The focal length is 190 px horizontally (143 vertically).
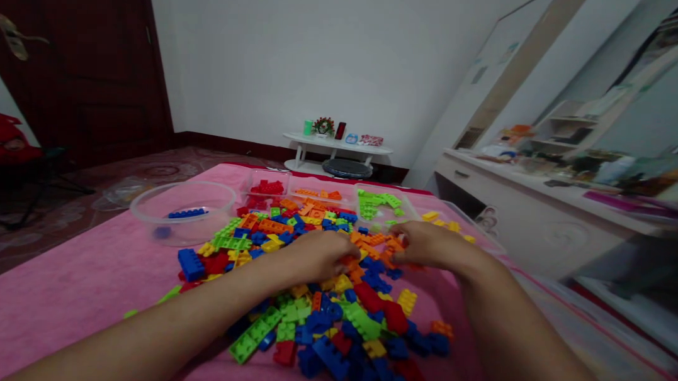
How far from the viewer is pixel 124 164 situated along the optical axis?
1624mm

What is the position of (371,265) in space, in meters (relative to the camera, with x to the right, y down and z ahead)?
(0.053, 0.169, 0.359)

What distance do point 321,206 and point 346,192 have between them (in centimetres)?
17.8

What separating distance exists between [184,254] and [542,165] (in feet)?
4.095

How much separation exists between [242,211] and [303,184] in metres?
0.261

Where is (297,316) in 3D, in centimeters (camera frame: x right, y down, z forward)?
(-5.2, 19.8, 24.3)

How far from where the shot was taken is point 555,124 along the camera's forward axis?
1.221 meters

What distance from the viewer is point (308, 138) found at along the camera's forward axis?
1801 millimetres

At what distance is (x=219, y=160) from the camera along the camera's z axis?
2.014m

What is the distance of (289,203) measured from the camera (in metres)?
0.429

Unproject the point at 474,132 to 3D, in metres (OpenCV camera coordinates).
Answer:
(0.876, -0.515, 1.352)

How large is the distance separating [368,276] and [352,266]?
3.5 cm

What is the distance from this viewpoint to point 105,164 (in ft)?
5.023

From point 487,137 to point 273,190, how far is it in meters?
1.506

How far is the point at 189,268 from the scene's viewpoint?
247mm

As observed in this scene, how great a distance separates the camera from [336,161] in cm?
129.5

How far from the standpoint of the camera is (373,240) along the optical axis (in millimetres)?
421
